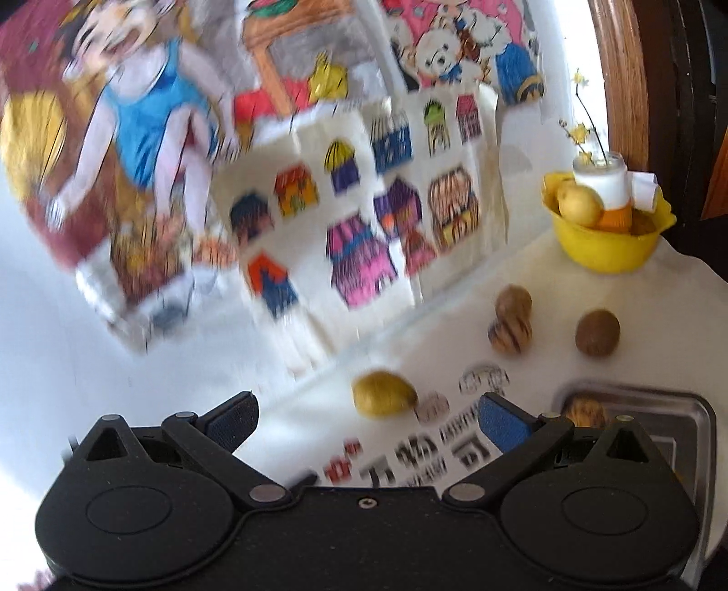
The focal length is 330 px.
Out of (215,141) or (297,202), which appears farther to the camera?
(297,202)

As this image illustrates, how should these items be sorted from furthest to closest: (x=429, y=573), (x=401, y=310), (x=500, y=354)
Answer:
(x=401, y=310), (x=500, y=354), (x=429, y=573)

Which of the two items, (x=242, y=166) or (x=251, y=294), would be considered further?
(x=251, y=294)

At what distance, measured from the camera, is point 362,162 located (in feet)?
1.04

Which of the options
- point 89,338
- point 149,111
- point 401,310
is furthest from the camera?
point 401,310

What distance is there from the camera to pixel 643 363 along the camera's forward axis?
0.30 m

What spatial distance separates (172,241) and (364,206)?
0.20m

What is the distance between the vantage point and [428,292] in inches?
17.35

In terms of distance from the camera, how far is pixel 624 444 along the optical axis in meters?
0.07

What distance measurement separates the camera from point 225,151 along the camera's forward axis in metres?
0.26

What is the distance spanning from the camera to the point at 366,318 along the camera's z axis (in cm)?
41.6

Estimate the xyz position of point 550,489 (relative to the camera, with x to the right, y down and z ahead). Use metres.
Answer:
(0.035, 0.033, 0.052)

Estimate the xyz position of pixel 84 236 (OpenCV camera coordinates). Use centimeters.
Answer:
(-25.4, -7.0, 22.2)

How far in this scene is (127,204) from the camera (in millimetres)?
235

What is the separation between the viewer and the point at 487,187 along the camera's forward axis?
412 mm

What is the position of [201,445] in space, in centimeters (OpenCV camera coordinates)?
(-4.1, 3.3, 7.4)

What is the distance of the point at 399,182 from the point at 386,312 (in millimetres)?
159

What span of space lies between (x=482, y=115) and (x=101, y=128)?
409 millimetres

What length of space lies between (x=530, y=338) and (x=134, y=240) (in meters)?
0.42

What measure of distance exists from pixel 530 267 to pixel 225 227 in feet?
1.36

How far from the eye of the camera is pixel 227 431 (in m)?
0.10

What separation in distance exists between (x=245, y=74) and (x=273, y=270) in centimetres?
19.8

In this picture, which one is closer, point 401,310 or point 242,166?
point 242,166
